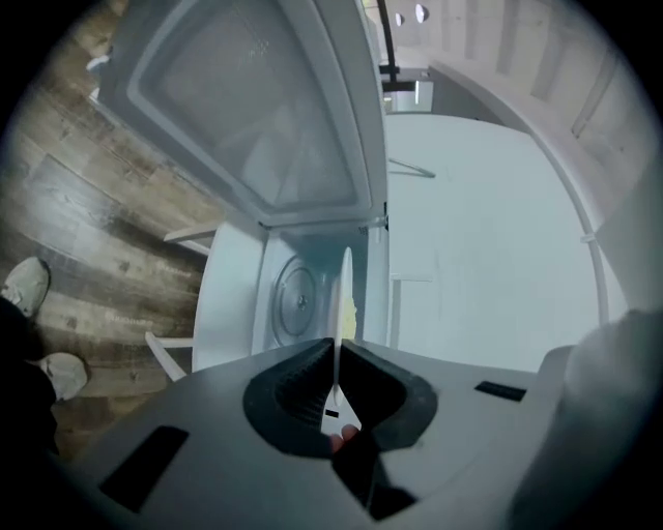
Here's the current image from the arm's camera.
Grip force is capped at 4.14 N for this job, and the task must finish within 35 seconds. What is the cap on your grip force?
My grip force is capped at 4.14 N.
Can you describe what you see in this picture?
My gripper is holding a thin white item with something pale yellow on it in front of an open white appliance that looks like a microwave, with a wood-look floor and someone's shoes off to the left.
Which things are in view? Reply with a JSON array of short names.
["open appliance door", "white appliance", "round disc inside the appliance", "thin white item with something yellow", "black gripper jaws", "wood-look floor", "shoes", "white surface"]
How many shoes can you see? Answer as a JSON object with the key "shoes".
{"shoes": 2}
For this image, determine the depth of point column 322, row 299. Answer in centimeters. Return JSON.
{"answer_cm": 49.0}
